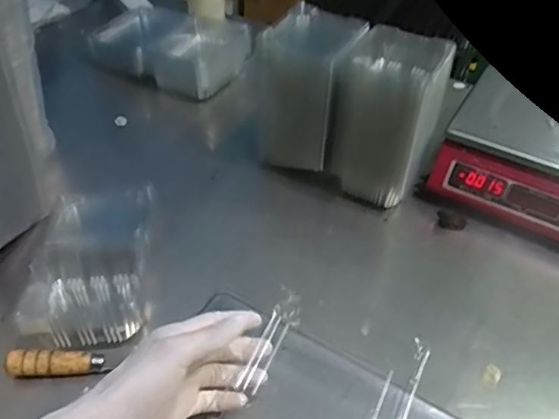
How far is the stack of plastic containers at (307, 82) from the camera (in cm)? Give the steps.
Edges: (320, 9), (270, 164)
Actual size ≈ 24.1 cm
Size in the image = √((320 − 270)² + (164 − 9)²) = 163 px
Focal length ≈ 540 px
Depth = focal length × actual size / size in the image = 540 × 24.1 / 163 = 79.8 cm
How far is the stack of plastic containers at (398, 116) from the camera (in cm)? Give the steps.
Edges: (405, 31), (359, 198)
Actual size ≈ 24.6 cm
Size in the image = √((405 − 359)² + (198 − 31)²) = 173 px
Depth = focal length × actual size / size in the image = 540 × 24.6 / 173 = 76.8 cm
